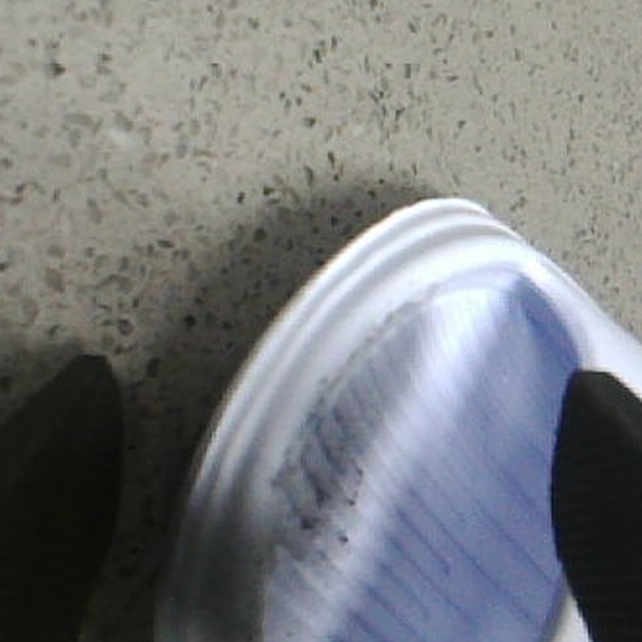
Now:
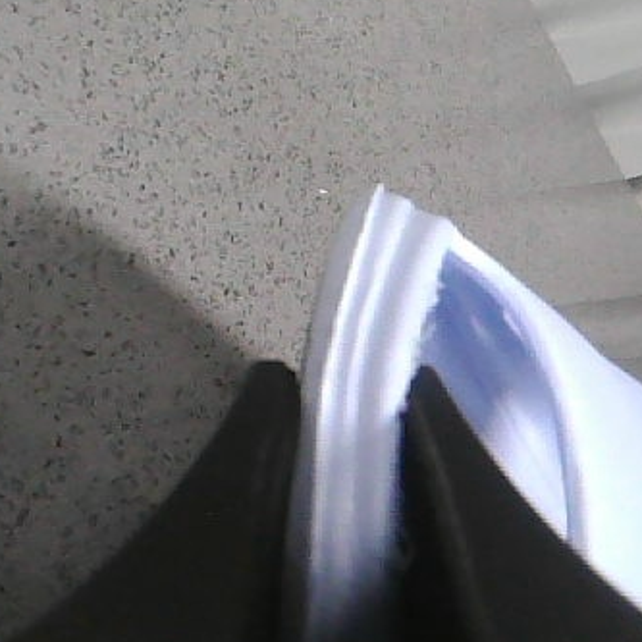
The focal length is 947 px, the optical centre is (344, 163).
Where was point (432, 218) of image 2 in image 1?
moved
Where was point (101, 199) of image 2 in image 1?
hidden
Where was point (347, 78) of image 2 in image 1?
out of view
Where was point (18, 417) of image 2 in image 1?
hidden
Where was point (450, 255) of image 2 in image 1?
moved
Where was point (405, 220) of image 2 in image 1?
moved
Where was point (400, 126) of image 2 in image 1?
out of view
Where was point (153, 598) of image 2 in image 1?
on the gripper
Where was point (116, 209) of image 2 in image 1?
hidden
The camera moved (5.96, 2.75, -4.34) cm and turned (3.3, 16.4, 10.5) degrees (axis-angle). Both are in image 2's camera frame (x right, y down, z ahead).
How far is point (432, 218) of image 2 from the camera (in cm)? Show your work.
In image 1: it moved, so can't triangulate
Depth by eye ≈ 13.2 cm
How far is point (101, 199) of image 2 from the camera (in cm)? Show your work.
In image 1: hidden, so can't triangulate
Depth by eye ≈ 25.8 cm
